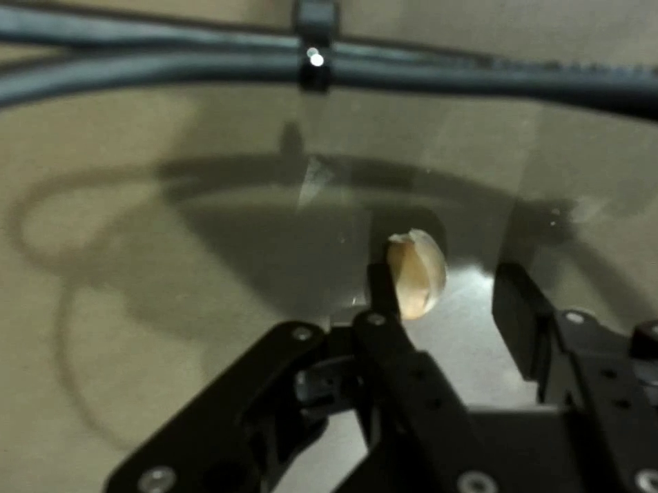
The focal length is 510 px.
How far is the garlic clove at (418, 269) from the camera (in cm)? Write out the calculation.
Real size ~ 2.7 cm
Edges: (408, 232), (429, 310)
Size in the image = sqrt((429 - 408)**2 + (310 - 232)**2) = 81 px
Depth = focal length * real size / size in the image = 510 * 2.7 / 81 = 17.0 cm
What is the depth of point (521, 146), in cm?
15.8
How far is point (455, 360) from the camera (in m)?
0.18
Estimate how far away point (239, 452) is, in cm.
8.6
